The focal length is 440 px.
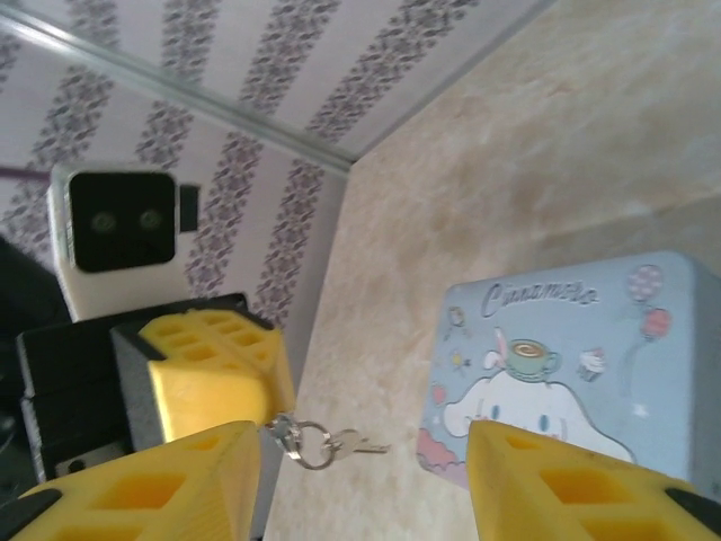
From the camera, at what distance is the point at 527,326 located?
24.9cm

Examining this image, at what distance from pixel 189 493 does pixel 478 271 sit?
38.8 cm

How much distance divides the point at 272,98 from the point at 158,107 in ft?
0.67

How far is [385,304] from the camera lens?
0.57m

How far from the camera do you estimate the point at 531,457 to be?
73mm

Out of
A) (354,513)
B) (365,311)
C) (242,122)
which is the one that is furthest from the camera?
(242,122)

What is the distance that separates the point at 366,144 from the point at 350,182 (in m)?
0.08

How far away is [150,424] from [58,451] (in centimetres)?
5.2

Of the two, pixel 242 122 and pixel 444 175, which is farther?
pixel 242 122

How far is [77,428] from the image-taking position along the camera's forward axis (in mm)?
170

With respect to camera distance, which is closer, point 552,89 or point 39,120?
point 552,89

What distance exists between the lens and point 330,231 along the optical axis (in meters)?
0.90

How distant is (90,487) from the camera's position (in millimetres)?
66

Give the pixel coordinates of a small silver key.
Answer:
(366, 444)

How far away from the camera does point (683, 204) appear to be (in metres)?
0.27

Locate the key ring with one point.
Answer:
(302, 443)

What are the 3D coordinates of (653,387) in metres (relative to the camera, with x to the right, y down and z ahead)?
(0.120, 0.046, 0.179)

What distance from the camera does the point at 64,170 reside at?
0.538ft

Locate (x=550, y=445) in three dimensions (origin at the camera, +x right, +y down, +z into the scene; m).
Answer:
(0.033, 0.030, 0.077)
